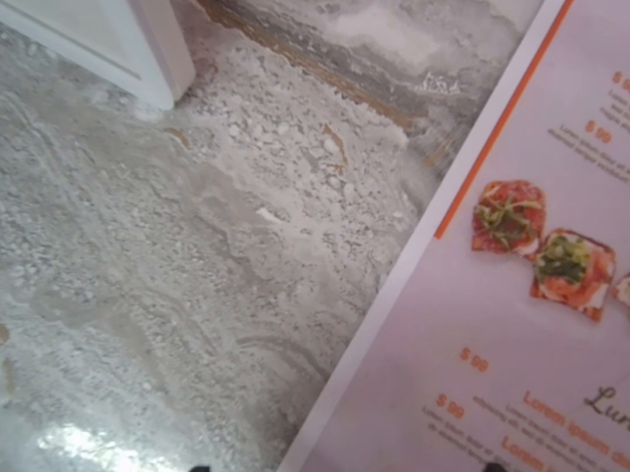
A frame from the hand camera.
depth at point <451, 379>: 117mm
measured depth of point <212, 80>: 137mm
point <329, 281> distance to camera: 124mm
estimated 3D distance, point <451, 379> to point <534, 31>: 109mm
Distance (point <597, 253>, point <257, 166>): 112mm
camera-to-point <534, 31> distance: 130mm
